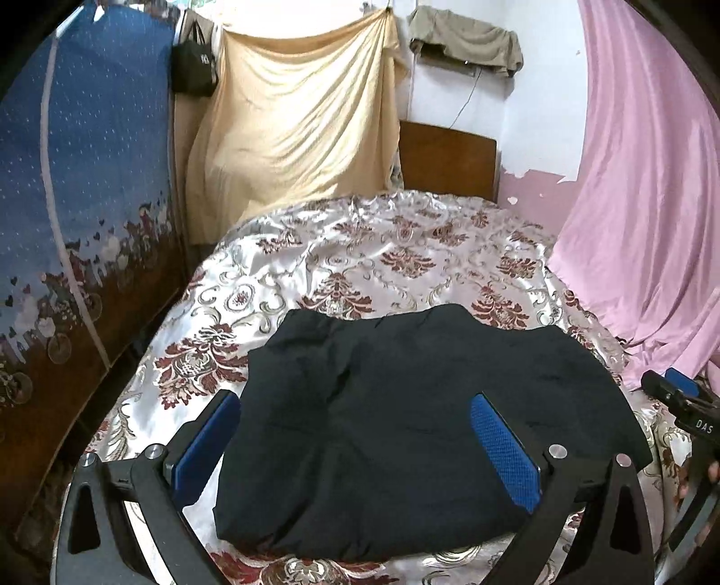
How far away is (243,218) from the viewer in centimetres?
116.9

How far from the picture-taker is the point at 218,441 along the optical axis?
3.38 inches

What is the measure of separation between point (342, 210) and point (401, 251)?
17.13 inches

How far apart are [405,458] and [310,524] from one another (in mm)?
96

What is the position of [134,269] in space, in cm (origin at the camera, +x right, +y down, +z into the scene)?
(-79.7, -16.0, 75.0)

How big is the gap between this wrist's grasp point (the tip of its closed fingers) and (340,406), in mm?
140

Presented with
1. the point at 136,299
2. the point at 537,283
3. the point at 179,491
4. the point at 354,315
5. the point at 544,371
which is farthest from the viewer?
the point at 136,299

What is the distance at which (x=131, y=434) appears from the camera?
0.719 ft

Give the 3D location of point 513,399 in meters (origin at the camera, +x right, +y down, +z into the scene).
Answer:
(0.157, 0.086, 0.236)

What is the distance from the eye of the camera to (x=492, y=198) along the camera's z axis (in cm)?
168.7

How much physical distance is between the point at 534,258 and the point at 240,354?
0.936m

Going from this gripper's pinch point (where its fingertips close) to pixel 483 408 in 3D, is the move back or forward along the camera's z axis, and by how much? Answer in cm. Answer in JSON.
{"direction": "back", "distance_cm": 3.0}

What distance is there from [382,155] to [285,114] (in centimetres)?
65.2

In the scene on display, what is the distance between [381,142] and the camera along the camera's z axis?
148.0cm

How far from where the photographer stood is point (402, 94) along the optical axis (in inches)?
54.64

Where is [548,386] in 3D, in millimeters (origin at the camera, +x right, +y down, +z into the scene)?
(226, 85, 262)

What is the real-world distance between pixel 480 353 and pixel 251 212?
1185 millimetres

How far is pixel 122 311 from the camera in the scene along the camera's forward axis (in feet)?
2.316

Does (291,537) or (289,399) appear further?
(289,399)

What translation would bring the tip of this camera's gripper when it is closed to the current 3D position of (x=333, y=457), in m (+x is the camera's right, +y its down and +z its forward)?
(-0.019, 0.090, 0.087)

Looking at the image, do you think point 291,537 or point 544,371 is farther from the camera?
point 544,371

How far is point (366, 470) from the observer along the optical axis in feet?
0.672

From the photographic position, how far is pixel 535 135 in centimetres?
114.3

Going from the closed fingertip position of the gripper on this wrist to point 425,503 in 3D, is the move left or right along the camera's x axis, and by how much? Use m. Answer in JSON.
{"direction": "right", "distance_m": 0.054}

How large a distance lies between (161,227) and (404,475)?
47.41 inches

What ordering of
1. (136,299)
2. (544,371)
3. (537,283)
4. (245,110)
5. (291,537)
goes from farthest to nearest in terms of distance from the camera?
(245,110) > (136,299) > (537,283) > (544,371) > (291,537)

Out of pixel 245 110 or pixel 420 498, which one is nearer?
pixel 420 498
